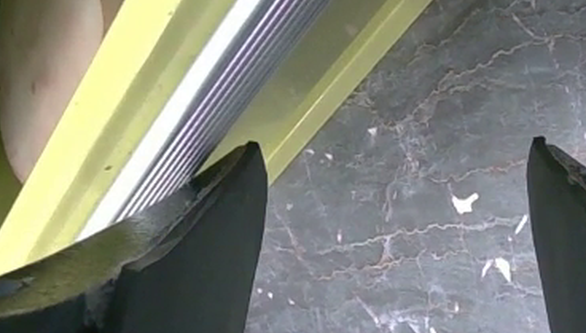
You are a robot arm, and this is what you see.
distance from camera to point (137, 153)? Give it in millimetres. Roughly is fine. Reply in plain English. About 124 millimetres.
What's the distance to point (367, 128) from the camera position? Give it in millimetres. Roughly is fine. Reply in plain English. Close to 262 millimetres.
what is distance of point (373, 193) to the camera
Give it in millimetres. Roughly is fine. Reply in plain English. Maybe 265 millimetres.
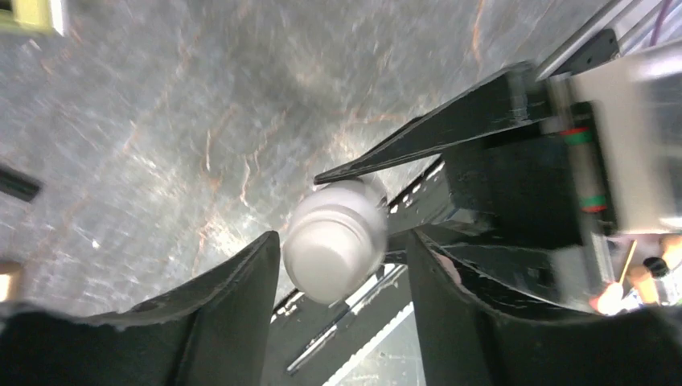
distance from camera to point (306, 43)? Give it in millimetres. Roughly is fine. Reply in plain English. About 302 millimetres.
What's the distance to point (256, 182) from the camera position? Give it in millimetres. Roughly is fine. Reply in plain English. Close to 319 millimetres.
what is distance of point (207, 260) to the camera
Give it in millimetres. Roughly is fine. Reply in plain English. Maybe 321 millimetres.
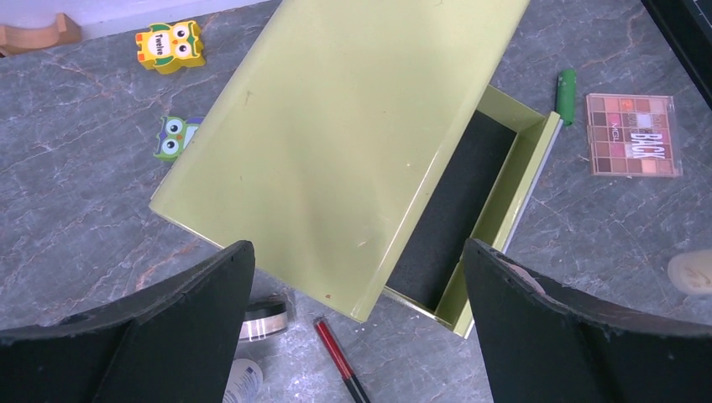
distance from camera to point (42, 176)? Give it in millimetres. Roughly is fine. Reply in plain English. About 400 millimetres.
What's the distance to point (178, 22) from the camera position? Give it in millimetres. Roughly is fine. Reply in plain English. Close to 437 millimetres.
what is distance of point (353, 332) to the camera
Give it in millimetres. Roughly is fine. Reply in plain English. Maybe 389 millimetres.
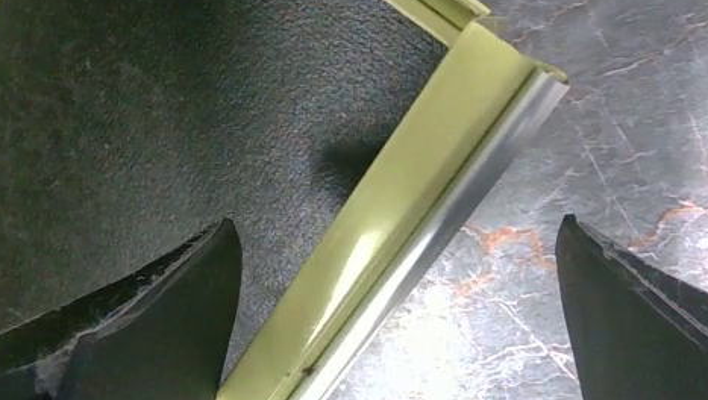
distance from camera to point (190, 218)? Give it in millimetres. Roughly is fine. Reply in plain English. About 203 millimetres.
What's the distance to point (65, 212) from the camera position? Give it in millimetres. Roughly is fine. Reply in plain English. Close to 215 millimetres.
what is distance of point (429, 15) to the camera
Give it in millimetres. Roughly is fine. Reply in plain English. Maybe 118 millimetres.
